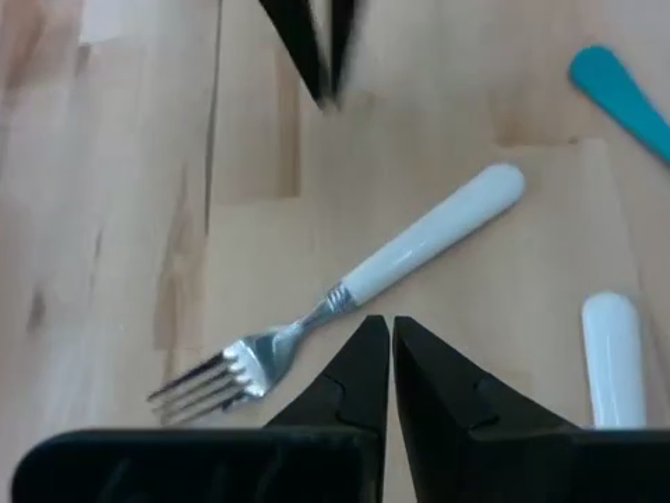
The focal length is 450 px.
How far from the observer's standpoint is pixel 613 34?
7.81 inches

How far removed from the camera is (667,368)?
0.509ft

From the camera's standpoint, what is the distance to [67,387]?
0.199 metres

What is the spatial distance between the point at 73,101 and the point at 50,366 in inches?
5.58

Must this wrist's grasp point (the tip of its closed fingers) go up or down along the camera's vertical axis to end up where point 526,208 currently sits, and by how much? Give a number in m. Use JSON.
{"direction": "up", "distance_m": 0.037}

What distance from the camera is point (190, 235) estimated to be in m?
0.210

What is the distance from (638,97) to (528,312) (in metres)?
0.105

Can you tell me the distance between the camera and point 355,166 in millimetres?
204

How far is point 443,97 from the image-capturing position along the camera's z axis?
206 mm

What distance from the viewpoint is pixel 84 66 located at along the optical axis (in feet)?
0.839

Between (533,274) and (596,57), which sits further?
(596,57)

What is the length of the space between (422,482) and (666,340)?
0.432ft

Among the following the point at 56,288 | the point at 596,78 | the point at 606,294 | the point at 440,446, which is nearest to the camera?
the point at 440,446

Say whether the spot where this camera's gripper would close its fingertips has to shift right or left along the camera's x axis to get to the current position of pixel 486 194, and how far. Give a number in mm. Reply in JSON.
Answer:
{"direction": "right", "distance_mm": 48}

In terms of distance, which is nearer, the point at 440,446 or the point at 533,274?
the point at 440,446

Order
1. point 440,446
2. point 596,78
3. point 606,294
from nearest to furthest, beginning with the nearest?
1. point 440,446
2. point 606,294
3. point 596,78

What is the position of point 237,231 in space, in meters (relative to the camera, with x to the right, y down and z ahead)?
(-0.044, -0.009, 0.206)

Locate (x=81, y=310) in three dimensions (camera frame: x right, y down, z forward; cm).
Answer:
(-11.6, 2.7, 20.9)

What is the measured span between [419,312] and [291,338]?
0.053 m

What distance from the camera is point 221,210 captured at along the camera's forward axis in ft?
0.690

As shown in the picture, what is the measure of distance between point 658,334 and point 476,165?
0.308ft

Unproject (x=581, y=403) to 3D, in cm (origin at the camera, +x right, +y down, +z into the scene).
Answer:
(8.8, 5.4, 15.8)

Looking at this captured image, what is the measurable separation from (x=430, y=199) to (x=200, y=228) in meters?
0.105

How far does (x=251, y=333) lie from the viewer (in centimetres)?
19.0

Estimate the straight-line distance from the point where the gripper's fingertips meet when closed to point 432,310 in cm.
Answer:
7.3

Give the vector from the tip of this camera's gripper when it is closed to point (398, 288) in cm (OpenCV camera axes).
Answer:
(1.2, -0.5, 7.4)

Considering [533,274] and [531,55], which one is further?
[531,55]
